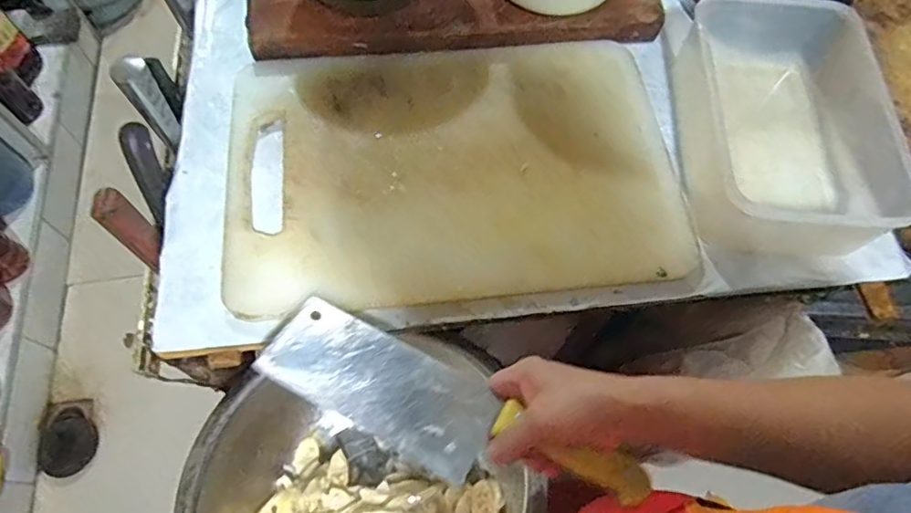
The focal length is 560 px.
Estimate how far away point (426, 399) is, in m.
0.395
